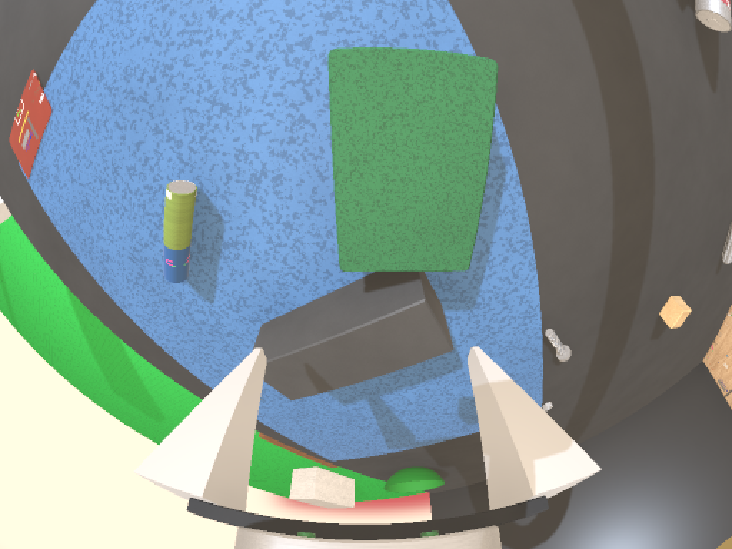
Could you estimate how far the battery located at (177,229) is from the camera?
A. 56 mm
B. 87 mm
C. 137 mm
D. 213 mm
C.
Could you estimate how far the bolt located at (562,350) is from the camera?
A. 386 mm
B. 215 mm
B.
Could you estimate how far the point at (175,113) is from the camera?
A. 113 mm
B. 201 mm
A.
Could you estimate how far the bowl located at (413,475) is from the camera?
A. 393 mm
B. 662 mm
C. 1115 mm
D. 1879 mm
A.
Could you estimate how far the block located at (355,335) is from the camera?
A. 147 mm
B. 320 mm
A.
Could you estimate how far the sponge located at (409,156) is from the camera?
A. 277 mm
B. 64 mm
C. 170 mm
D. 105 mm
D.
